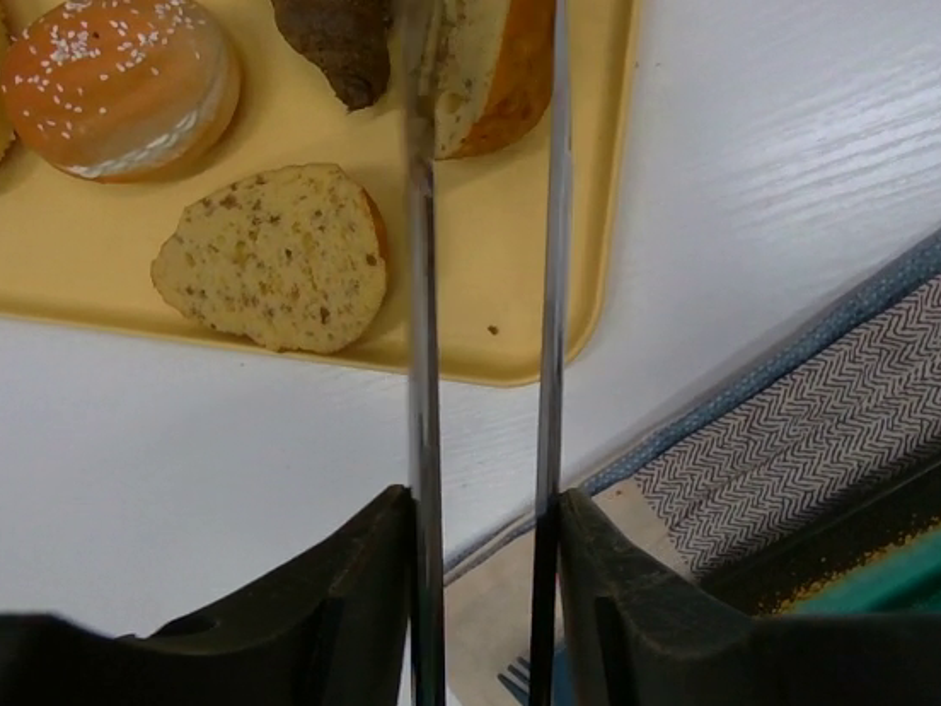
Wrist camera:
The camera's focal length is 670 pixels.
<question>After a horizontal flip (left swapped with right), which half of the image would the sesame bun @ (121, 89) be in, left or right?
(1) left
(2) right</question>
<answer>(2) right</answer>
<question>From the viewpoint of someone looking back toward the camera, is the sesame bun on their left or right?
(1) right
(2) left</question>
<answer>(1) right</answer>
